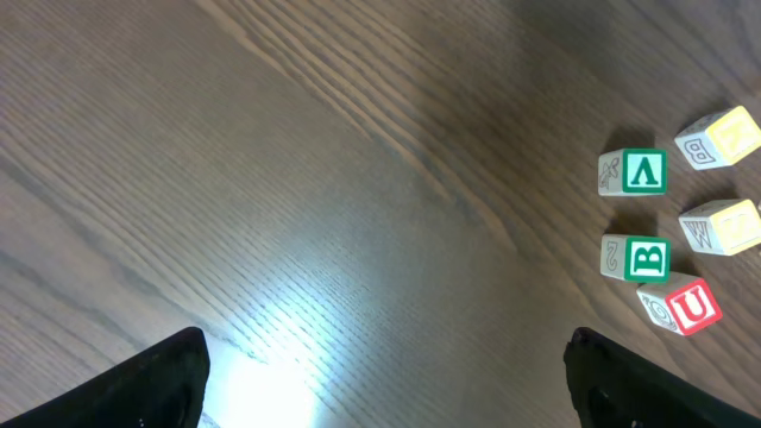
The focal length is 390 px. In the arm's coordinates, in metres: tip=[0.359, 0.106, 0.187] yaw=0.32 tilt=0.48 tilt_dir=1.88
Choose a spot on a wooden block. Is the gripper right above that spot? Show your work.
Wooden block: pixel (683, 309)
Where the gripper would land: (380, 265)
Offset right in the image: about 0.204 m
Offset up in the image: about -0.024 m
Image right, in the arm's axes = (cos(yaw), sin(yaw)) = (cos(0.32), sin(0.32)) = (0.949, 0.315)
Image up, in the arm's axes = (-sin(yaw), cos(yaw)) = (-0.315, 0.949)
Move = offset right * image right + offset up * image up = 0.204 * (0.949, 0.315) + (-0.024) * (-0.315, 0.949) = (0.201, 0.041) m
Target = tip + move = (0.359, 0.106) + (0.201, 0.041) = (0.560, 0.147) m
Length of the move = sqrt(0.201^2 + 0.041^2) = 0.205 m
Lined up (within 0.02 m)? 0.205 >= 0.02, so no
